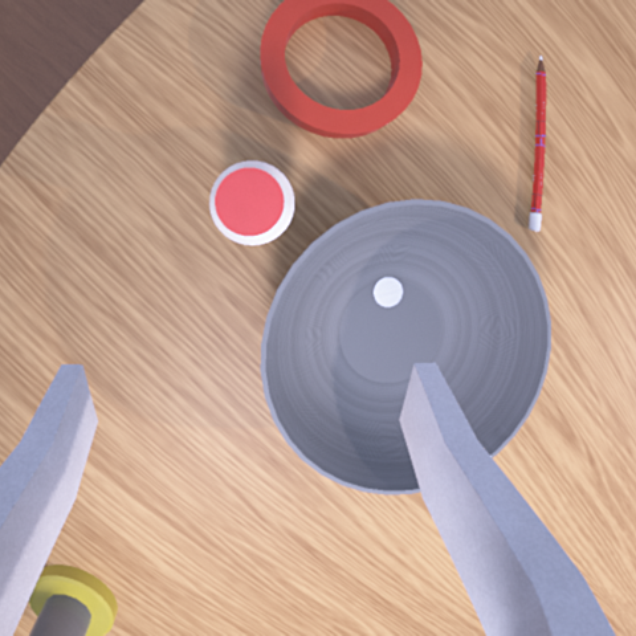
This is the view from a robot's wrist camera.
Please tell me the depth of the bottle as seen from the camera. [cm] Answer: Close to 21.0 cm.
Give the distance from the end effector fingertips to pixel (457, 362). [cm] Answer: Distance is 26.9 cm.
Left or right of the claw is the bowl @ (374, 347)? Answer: Easy: right.
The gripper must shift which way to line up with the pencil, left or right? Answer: Right for the pencil.
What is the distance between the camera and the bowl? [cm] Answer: 34.9 cm or so.
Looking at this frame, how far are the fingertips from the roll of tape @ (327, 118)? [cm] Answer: Around 23.3 cm, I'd say.
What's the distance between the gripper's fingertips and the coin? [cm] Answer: About 23.9 cm.
